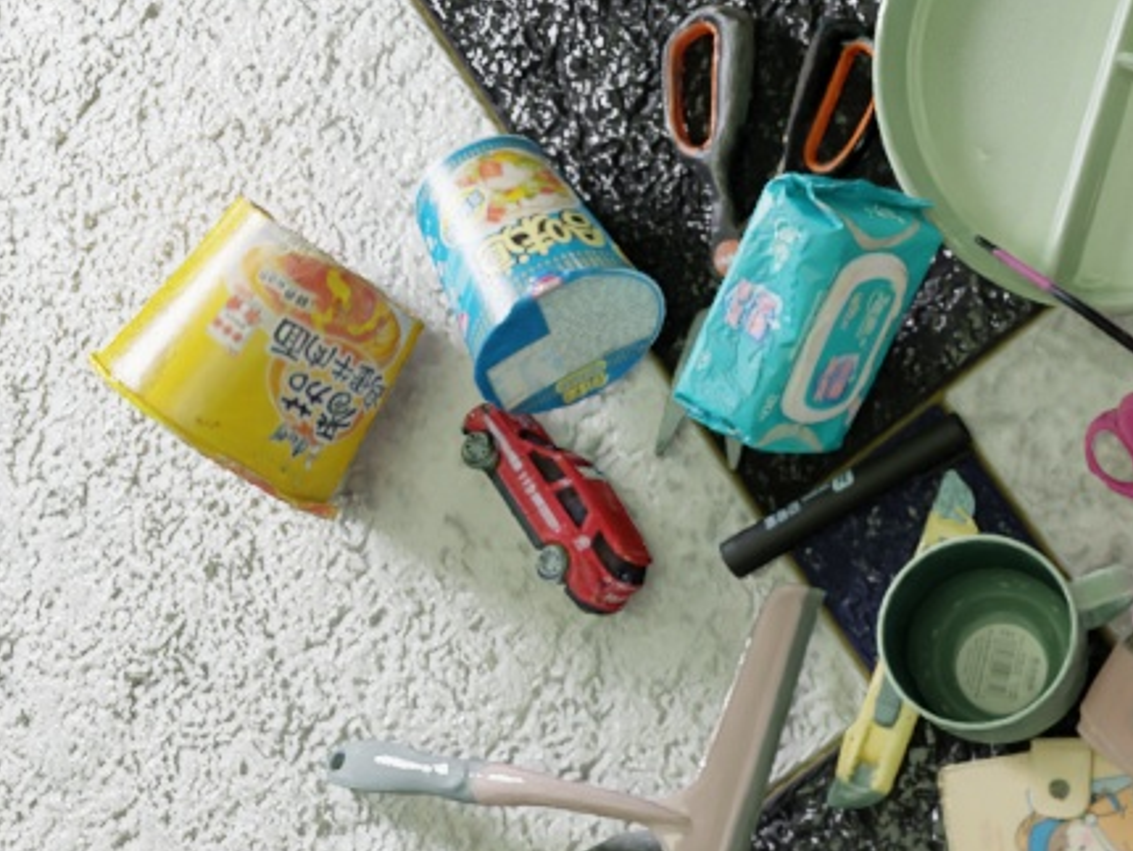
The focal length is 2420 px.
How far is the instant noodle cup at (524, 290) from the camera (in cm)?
115.5
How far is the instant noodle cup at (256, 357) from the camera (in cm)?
118.0
